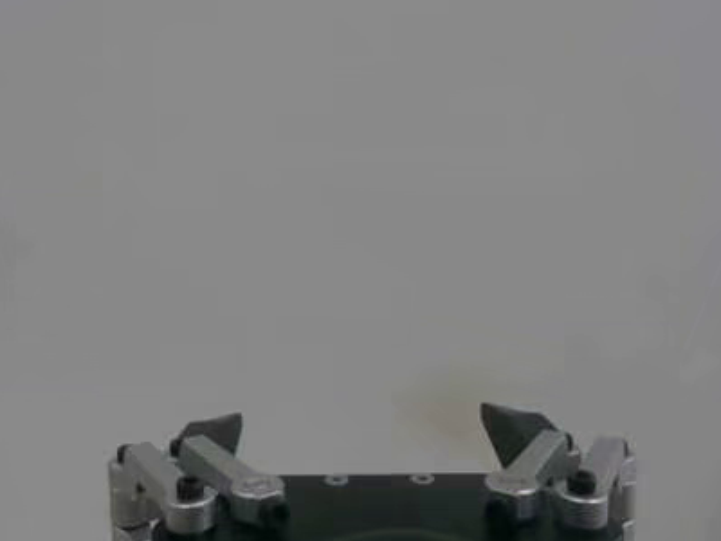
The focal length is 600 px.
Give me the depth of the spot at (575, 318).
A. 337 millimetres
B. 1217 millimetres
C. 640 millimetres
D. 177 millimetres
C. 640 millimetres
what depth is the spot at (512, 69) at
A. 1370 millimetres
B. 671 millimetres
B. 671 millimetres
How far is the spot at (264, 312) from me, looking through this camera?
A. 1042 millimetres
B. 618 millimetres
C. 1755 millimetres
B. 618 millimetres
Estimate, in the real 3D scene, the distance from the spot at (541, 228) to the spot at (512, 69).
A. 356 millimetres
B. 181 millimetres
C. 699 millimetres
B. 181 millimetres
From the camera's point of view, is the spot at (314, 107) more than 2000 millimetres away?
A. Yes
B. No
B. No
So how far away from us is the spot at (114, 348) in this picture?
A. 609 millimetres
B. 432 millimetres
A. 609 millimetres
